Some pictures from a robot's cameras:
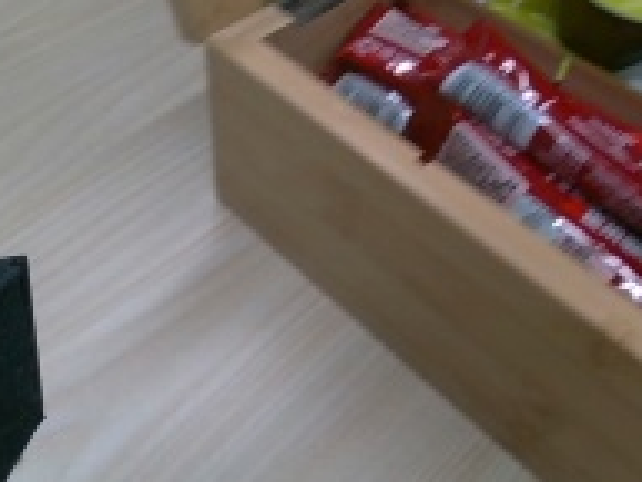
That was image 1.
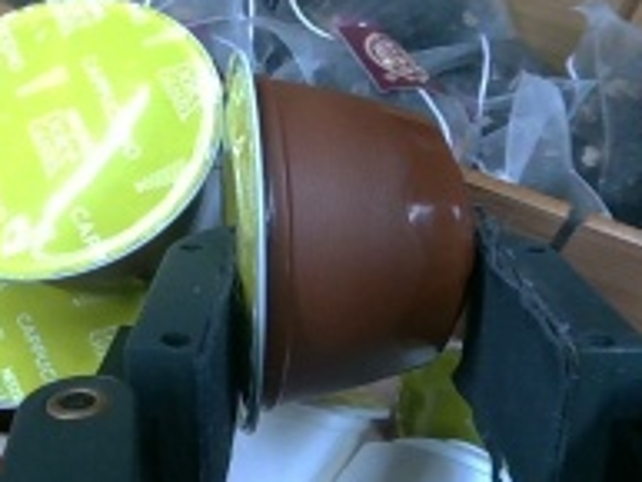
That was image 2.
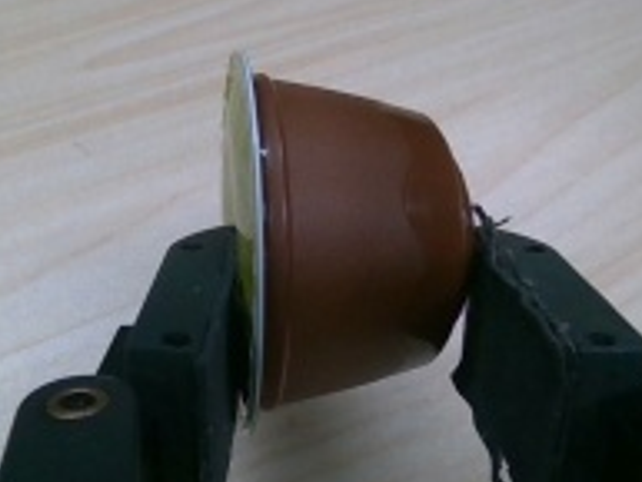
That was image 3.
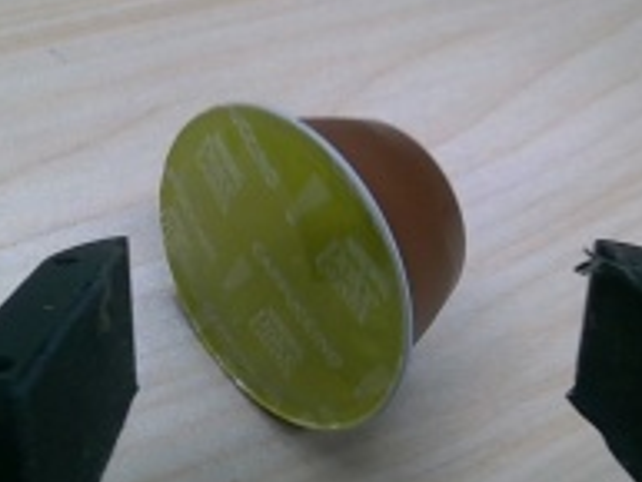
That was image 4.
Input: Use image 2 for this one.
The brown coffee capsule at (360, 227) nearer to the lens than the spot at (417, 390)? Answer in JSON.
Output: {"answer": true}
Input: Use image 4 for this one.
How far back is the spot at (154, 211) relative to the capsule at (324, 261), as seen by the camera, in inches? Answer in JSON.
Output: {"answer_in": 1.7}
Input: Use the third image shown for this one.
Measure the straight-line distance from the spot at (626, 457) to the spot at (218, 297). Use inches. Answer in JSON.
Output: {"answer_in": 1.9}
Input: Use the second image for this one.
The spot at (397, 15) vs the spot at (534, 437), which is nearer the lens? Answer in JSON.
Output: {"answer": "spot at (534, 437)"}
